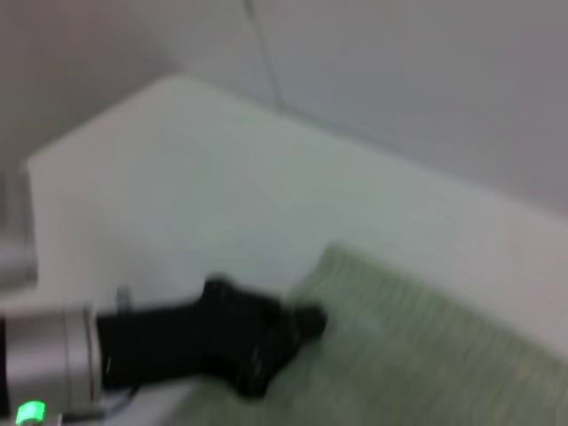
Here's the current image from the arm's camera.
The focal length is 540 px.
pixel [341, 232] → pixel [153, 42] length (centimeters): 39.6
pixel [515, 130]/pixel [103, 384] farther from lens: pixel [515, 130]
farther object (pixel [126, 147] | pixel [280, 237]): pixel [126, 147]
